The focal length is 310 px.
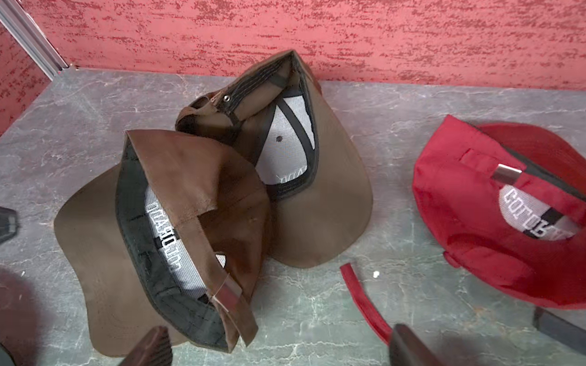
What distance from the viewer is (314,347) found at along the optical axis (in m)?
0.301

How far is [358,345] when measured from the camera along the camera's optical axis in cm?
29.8

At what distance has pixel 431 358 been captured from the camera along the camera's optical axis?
0.084m

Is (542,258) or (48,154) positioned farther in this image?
(48,154)

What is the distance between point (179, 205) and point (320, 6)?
324 millimetres

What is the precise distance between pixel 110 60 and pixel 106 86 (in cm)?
7.3

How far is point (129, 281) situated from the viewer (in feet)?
1.085

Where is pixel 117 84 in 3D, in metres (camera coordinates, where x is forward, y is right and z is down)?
(0.567, -0.338, -0.177)

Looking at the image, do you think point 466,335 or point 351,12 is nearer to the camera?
point 466,335

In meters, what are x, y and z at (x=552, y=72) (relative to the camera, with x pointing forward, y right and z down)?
(0.410, 0.332, -0.133)

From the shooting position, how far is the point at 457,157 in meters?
0.325

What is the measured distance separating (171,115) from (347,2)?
0.314 meters

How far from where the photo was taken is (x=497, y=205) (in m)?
0.341

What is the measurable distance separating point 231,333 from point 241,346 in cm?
7.5

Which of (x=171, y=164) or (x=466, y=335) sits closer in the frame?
(x=171, y=164)

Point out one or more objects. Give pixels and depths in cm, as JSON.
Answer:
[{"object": "metal buckle", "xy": [226, 294], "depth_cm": 23.2}]

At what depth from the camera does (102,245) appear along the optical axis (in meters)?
0.325

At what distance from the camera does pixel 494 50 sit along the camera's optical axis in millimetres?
403
